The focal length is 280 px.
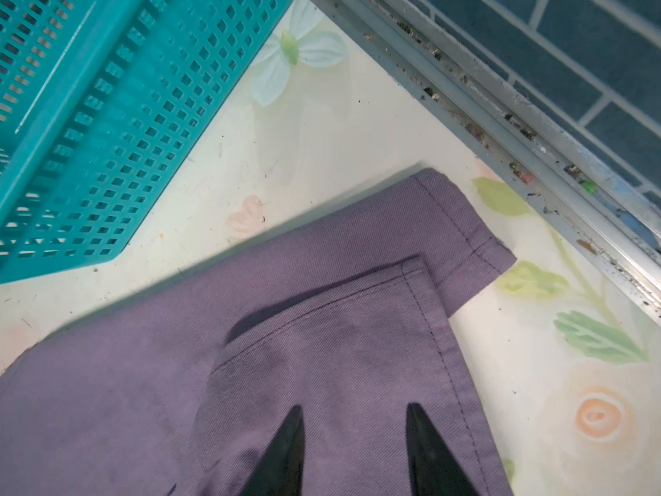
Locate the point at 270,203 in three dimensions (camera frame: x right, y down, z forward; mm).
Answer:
(-48, -34, 233)

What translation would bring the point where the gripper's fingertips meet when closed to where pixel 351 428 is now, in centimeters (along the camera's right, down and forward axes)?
(0.9, 6.5, 9.8)

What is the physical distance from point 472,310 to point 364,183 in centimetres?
11.3

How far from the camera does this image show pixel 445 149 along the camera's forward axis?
198mm

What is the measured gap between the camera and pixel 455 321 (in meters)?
0.18

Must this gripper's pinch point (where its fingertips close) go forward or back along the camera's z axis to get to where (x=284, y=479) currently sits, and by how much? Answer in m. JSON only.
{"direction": "back", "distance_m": 0.027}

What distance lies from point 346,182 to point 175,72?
0.448ft

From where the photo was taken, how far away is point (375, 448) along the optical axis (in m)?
0.19

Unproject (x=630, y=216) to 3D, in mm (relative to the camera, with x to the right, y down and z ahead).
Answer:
(227, -22, 196)

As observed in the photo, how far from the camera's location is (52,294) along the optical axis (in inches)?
11.55

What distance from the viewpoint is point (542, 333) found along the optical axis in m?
0.17

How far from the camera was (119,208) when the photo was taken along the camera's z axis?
23.8cm

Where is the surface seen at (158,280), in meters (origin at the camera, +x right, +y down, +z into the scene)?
(-0.153, 0.027, 0.258)

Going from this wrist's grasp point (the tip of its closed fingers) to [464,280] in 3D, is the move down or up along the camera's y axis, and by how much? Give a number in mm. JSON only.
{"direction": "up", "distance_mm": 32}

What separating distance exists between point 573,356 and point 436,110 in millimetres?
180

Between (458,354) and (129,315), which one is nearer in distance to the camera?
(458,354)

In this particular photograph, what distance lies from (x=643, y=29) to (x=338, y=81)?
17.8 centimetres

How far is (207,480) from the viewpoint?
7.88 inches

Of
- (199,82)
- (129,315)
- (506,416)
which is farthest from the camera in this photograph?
(129,315)

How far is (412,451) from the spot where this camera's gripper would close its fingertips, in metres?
0.02

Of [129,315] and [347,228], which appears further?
[129,315]

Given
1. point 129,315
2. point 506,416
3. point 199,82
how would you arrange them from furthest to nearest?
1. point 129,315
2. point 199,82
3. point 506,416

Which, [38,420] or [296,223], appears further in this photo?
[38,420]

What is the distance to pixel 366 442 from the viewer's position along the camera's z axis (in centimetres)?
18.9

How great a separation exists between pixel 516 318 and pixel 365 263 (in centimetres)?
10.5

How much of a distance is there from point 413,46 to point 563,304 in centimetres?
21.3

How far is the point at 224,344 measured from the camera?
0.23 m
